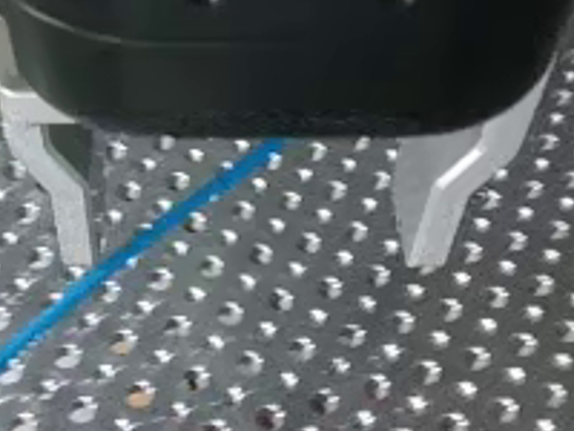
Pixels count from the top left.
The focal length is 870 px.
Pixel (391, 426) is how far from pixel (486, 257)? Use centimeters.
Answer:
8.3 cm
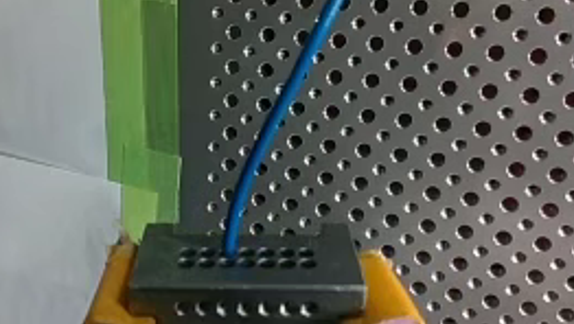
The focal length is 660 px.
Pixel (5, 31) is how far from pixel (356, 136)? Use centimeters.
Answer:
23.3 cm
